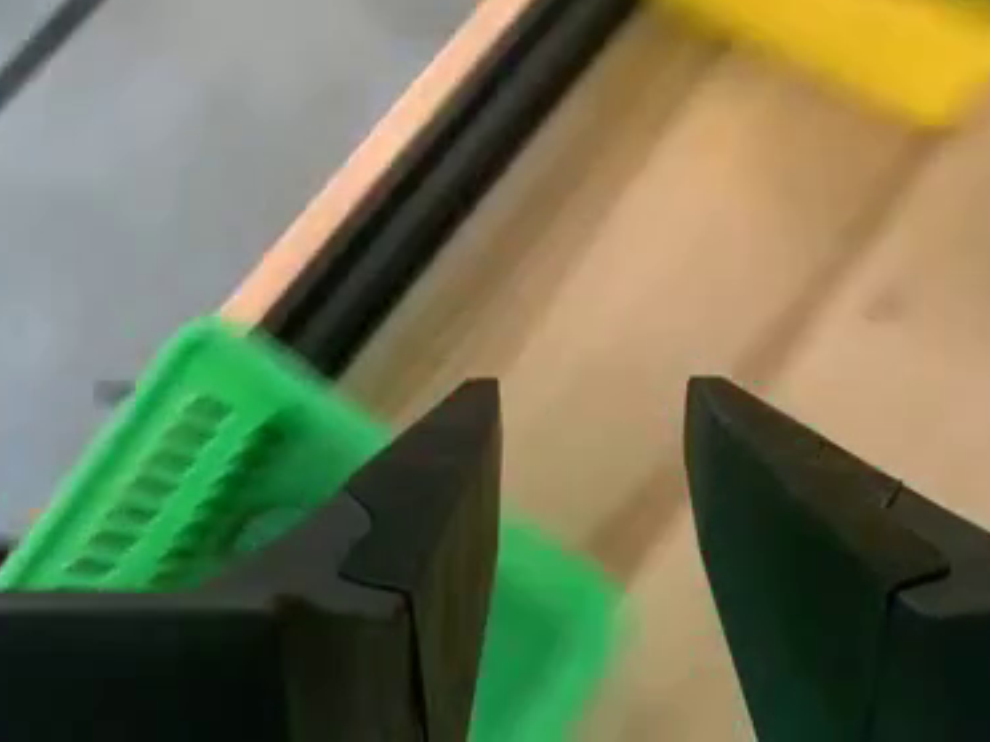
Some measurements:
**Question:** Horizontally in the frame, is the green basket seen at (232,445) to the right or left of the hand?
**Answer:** left

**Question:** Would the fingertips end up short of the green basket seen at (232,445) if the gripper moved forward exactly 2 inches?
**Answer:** yes

